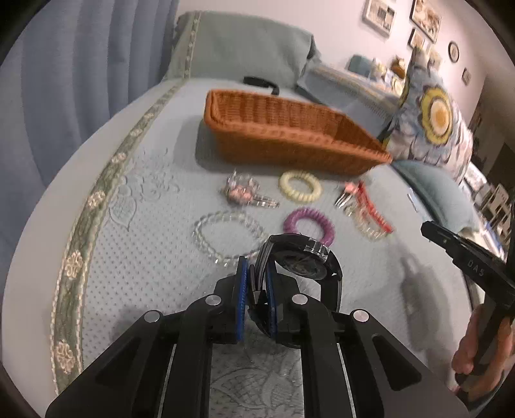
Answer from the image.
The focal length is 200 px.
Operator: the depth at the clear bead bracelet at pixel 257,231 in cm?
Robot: The clear bead bracelet at pixel 257,231 sits about 18.6 centimetres away.
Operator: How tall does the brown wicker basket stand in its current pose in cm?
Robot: It stands 6.5 centimetres high.
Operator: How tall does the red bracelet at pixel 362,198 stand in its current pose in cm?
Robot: It stands 1.8 centimetres high.
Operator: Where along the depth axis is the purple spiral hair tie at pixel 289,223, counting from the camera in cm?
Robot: Estimated at 19.8 centimetres.
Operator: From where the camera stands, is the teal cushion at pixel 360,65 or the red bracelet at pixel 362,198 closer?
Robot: The red bracelet, I think.
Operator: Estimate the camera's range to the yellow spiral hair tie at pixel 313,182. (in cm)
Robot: Its depth is about 25.3 centimetres.
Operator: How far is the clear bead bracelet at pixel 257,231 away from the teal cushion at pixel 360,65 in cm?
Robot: Best guess: 154.7 centimetres.
